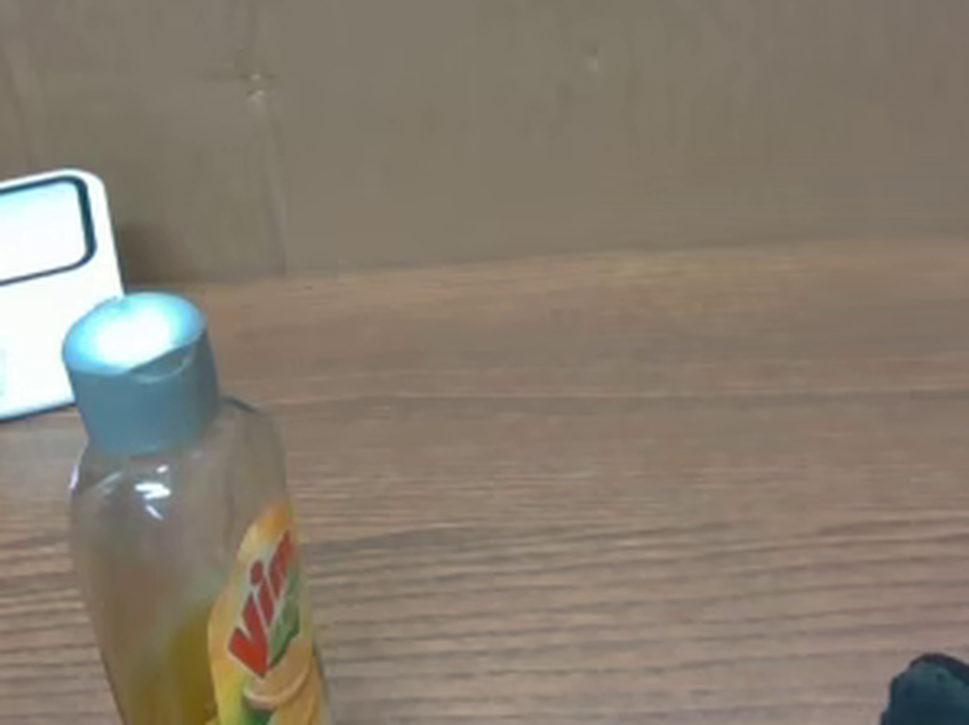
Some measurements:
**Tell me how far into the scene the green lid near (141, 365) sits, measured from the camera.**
Approx. 21.6cm

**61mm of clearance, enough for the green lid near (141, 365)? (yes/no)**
Yes

